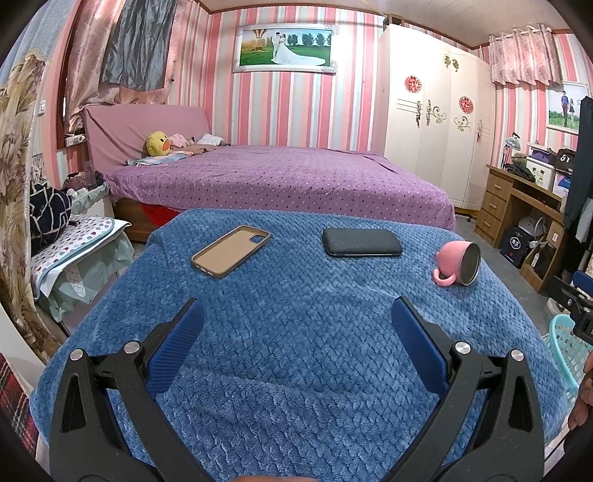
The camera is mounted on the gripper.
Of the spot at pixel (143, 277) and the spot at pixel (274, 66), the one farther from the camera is the spot at pixel (274, 66).
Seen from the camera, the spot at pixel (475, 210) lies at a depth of 2.30 m.
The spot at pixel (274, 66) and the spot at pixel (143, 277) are 3.00 m apart.
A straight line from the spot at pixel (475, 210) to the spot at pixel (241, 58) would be 3.64 m long.
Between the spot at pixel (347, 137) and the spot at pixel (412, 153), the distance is 0.90 m.
